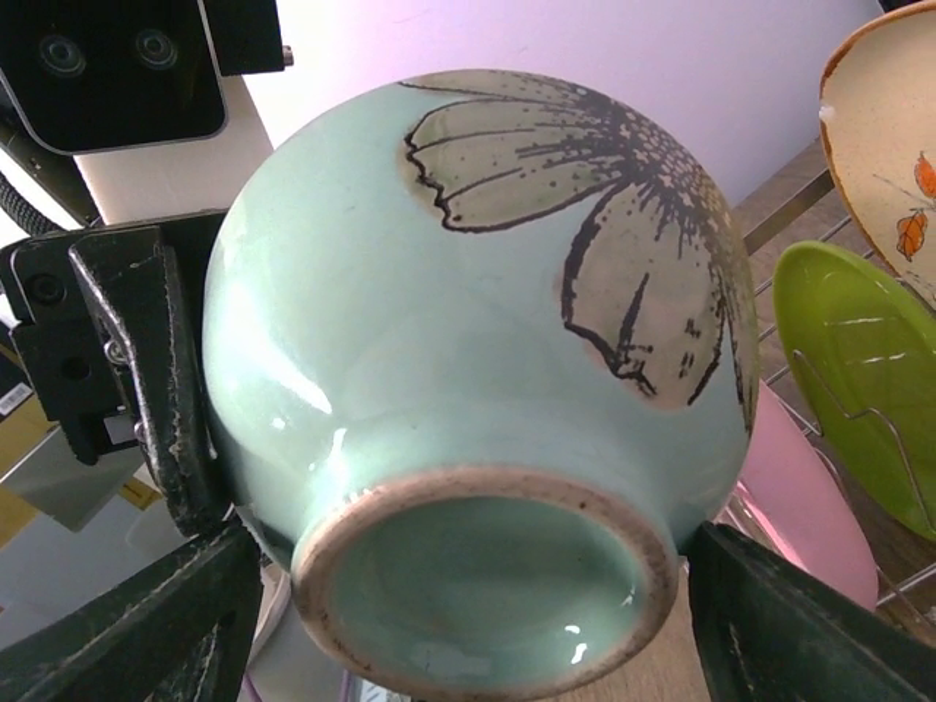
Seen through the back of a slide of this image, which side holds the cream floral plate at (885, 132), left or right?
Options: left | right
left
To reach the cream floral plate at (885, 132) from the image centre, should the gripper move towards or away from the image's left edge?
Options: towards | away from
away from
